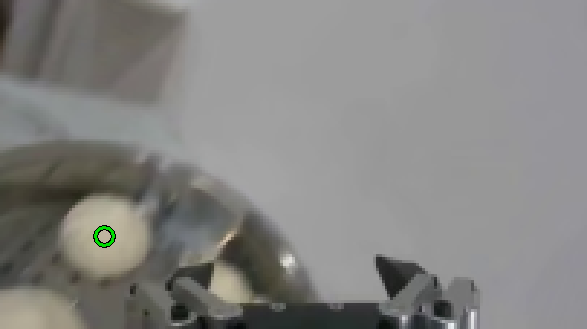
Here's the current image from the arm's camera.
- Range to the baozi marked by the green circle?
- 33.9 centimetres
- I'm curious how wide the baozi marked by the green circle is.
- 7.4 centimetres
